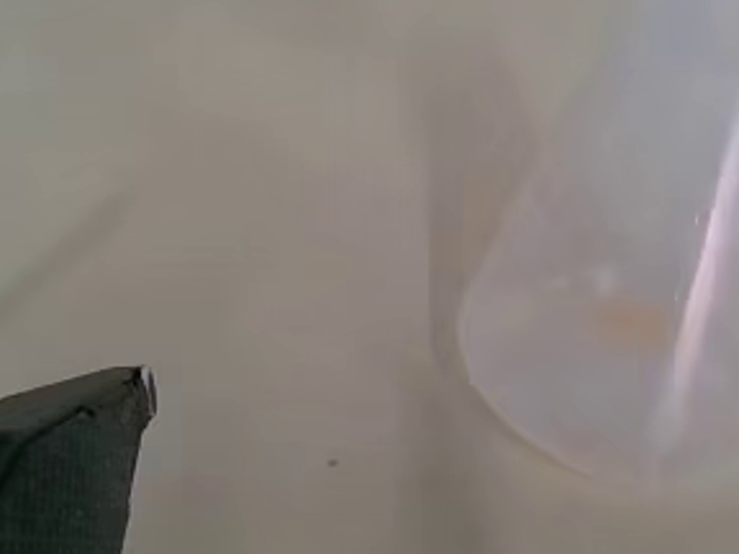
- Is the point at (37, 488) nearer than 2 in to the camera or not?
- no
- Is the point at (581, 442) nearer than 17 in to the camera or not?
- yes
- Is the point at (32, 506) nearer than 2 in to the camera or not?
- no
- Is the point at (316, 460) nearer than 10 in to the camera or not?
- yes
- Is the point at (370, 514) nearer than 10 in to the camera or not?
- yes
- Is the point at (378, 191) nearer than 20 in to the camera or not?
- yes
